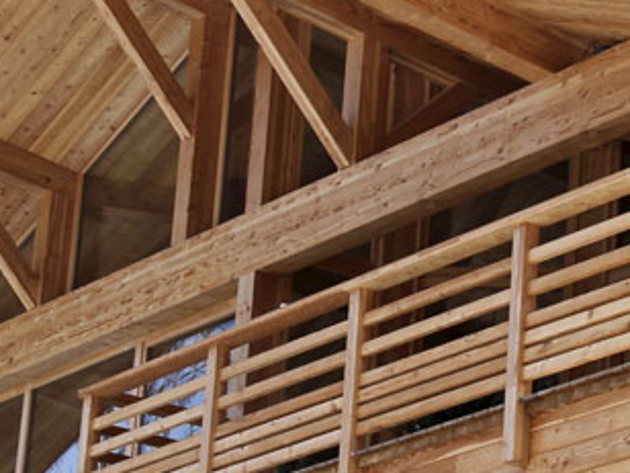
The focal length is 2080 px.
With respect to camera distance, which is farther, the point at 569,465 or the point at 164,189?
the point at 164,189

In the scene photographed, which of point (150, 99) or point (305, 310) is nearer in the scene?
point (305, 310)

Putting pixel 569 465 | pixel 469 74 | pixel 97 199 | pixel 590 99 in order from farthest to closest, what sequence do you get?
pixel 97 199 → pixel 469 74 → pixel 590 99 → pixel 569 465

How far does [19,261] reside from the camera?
1479 centimetres

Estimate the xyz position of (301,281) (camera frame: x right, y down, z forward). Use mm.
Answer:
(-81, 274, 12701)

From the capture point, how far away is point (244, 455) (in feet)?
36.3

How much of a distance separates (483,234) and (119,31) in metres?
4.59

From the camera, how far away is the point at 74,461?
46.9 ft

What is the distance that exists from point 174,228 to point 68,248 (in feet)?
5.35

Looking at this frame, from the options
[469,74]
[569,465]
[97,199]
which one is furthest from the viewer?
[97,199]

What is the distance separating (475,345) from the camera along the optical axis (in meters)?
9.65

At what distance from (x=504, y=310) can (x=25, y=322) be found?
4163 mm

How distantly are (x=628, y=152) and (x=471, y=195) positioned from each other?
3.32 feet

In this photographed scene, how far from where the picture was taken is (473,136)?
447 inches

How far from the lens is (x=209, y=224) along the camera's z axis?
13.8 metres

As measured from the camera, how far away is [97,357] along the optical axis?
47.1 feet

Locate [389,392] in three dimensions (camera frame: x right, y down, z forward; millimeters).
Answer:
(363, 757, 10122)

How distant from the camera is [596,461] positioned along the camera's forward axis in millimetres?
8794

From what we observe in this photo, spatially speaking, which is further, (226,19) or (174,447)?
(226,19)

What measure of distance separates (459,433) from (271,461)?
4.33 ft

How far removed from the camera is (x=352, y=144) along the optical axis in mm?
12302

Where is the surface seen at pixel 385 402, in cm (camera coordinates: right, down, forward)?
(34, 80, 1001)

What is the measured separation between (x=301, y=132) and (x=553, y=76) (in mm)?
2825
